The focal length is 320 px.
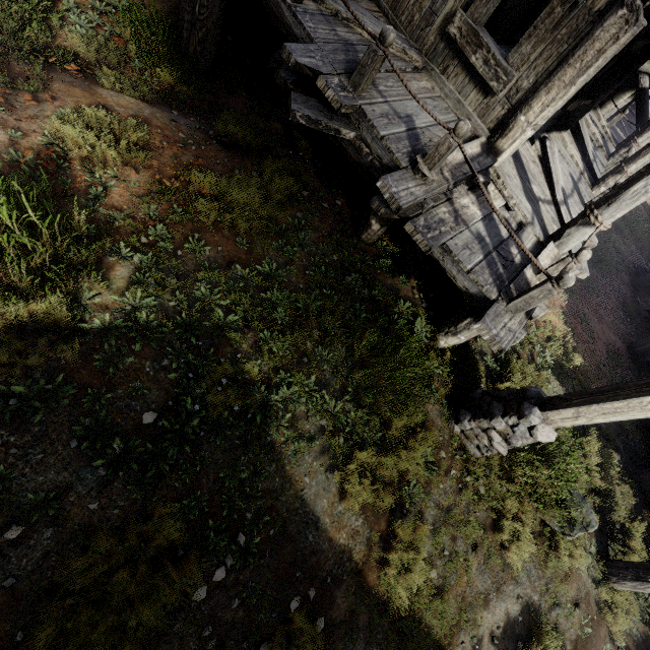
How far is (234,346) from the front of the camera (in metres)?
3.63

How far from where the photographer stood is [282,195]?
4832 millimetres

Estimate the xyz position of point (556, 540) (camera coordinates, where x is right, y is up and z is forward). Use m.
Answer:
(4.09, -3.82, 5.75)

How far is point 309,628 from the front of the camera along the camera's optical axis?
3330 mm

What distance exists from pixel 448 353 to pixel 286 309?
2755 mm

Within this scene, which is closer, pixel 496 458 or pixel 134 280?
pixel 134 280

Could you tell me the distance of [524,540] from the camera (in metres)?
5.09

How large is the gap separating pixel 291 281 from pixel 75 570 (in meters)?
3.47

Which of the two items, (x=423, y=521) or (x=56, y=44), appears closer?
(x=423, y=521)

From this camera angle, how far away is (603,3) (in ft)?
13.7

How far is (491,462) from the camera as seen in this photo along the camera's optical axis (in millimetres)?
5074

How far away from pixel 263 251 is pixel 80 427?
2797 millimetres

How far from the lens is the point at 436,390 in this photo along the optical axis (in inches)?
197

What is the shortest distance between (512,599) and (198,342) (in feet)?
19.5

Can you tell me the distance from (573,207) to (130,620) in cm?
992

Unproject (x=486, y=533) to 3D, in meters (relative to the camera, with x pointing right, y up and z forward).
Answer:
(2.44, -3.14, 4.89)

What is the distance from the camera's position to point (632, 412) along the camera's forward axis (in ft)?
11.6

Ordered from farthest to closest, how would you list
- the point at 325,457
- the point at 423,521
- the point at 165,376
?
the point at 423,521, the point at 325,457, the point at 165,376

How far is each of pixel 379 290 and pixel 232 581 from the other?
3.96 meters

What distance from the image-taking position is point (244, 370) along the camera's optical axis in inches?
139

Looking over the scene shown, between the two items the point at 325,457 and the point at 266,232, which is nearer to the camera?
the point at 325,457

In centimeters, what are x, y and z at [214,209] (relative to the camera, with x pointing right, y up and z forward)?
(-142, 149, 420)

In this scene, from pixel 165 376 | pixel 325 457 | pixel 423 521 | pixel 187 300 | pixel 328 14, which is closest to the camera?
pixel 165 376
